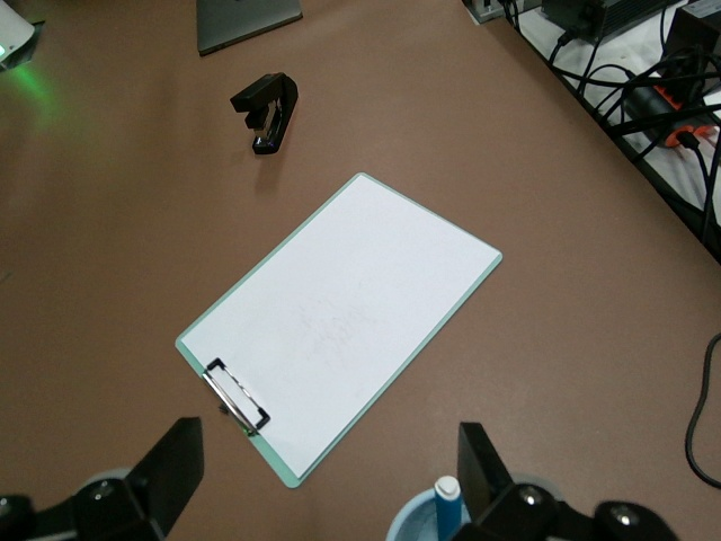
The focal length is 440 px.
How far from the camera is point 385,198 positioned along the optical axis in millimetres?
534

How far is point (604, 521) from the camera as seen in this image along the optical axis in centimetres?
9.4

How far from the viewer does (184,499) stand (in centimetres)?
13.4

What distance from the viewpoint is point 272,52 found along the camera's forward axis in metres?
0.779

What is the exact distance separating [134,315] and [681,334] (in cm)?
57.6

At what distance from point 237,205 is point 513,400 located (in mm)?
419

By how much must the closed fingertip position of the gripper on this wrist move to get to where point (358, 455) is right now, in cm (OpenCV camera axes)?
(0.7, 10.2, 22.1)

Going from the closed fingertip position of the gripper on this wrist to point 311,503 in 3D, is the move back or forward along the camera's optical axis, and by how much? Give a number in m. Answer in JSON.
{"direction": "forward", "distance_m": 0.208}

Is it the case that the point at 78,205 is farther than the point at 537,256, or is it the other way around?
the point at 78,205

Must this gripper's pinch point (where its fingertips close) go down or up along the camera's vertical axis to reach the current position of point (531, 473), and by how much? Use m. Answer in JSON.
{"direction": "down", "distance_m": 0.102}

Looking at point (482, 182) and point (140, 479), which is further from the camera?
point (482, 182)

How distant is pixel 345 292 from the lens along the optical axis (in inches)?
18.68

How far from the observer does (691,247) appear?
41.8 centimetres

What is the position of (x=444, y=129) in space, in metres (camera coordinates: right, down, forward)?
(0.108, -0.190, 0.578)

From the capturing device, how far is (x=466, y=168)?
53.3cm

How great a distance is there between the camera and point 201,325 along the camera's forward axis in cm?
49.3

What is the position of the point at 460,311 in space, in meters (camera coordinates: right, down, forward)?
(0.097, 0.039, 0.436)

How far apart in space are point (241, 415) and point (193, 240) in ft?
0.848

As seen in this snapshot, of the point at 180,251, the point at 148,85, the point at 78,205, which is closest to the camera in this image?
the point at 180,251

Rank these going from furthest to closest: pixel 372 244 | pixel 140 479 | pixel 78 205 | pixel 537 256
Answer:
1. pixel 78 205
2. pixel 372 244
3. pixel 537 256
4. pixel 140 479

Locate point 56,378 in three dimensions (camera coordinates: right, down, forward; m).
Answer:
(-0.357, 0.123, 0.503)

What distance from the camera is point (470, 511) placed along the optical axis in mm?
131

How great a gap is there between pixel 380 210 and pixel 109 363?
361mm

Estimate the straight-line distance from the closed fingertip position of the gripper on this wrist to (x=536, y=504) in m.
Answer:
0.082

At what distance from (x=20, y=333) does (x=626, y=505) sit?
2.219 ft

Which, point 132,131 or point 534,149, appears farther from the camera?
point 132,131

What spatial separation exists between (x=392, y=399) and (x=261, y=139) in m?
0.421
